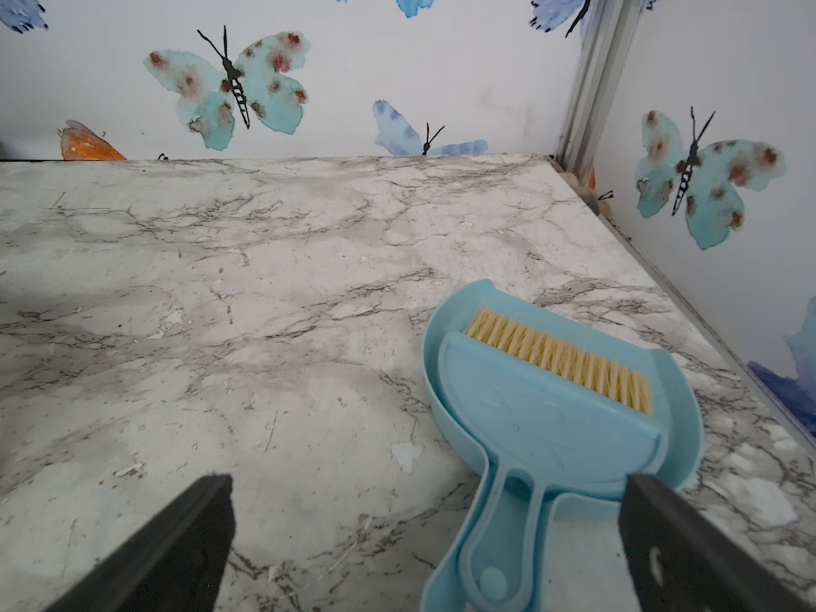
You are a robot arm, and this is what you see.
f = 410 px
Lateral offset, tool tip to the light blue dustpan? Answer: 2.6 inches right
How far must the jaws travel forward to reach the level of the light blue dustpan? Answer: Approximately 2.9 inches
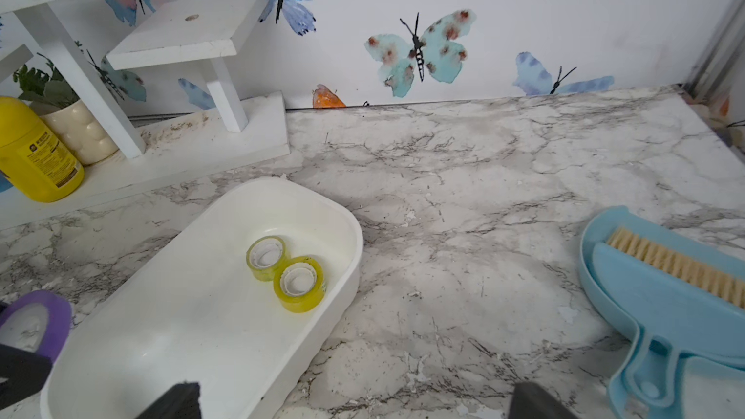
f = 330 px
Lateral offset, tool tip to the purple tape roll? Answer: 6.2 inches left
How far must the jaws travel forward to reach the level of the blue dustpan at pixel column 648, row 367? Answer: Approximately 3.6 inches
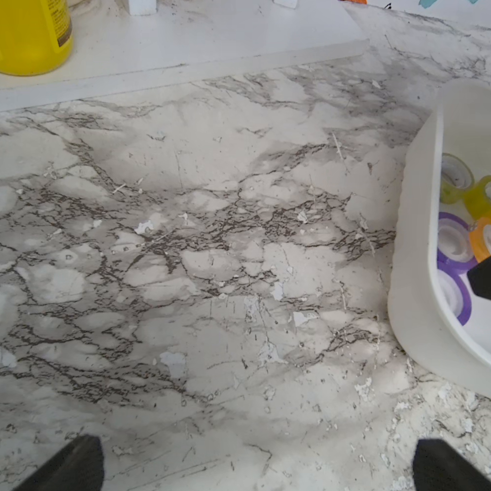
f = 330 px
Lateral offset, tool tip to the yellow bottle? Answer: 5.7 inches left
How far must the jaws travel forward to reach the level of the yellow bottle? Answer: Approximately 6.7 inches
